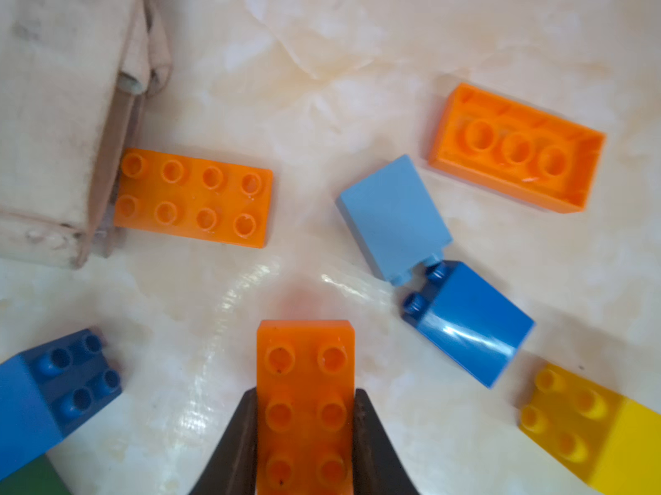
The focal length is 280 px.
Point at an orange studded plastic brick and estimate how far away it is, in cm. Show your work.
Position in the image: (306, 350)
Opposite edges: (258, 409), (352, 409)
Span in the image = 352 - 258 = 94 px
Actual span: about 2.8 cm
Depth = focal length * actual span / span in the image = 280 * 2.8 / 94 = 8.3 cm
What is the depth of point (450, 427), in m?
0.126
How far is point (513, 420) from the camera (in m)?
0.126
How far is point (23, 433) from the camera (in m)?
0.094
